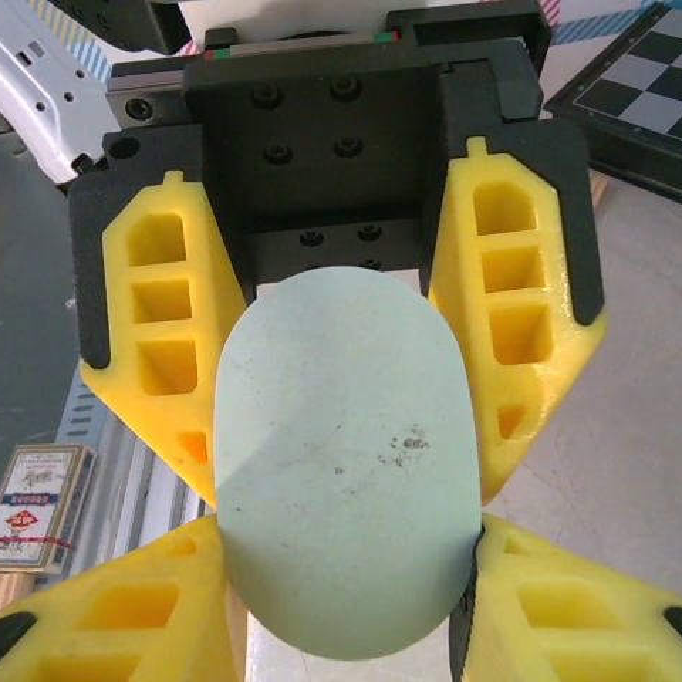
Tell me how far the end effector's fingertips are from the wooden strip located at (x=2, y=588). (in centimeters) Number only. 37.3
